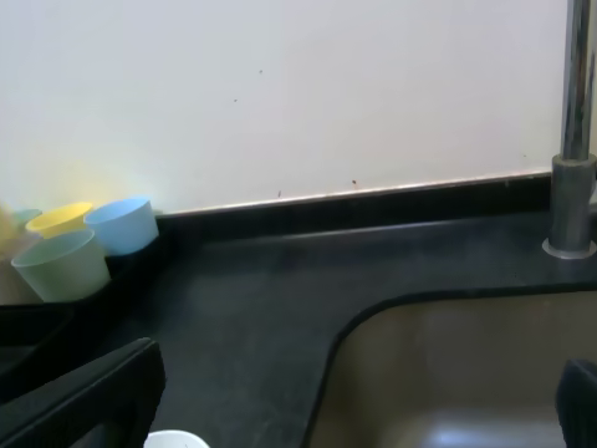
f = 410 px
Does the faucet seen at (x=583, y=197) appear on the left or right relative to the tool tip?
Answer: Pretty sure it's right.
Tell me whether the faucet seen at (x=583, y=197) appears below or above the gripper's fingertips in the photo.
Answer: The faucet seen at (x=583, y=197) appears above the gripper's fingertips in the photo.
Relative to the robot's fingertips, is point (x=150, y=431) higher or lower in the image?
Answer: In the image, point (x=150, y=431) appears lower than the robot's fingertips.
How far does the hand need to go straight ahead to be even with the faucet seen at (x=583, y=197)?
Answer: Around 26.7 cm to go.
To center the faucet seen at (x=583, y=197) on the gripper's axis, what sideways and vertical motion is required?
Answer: Move the gripper 19.8 cm right and 7.6 cm down.
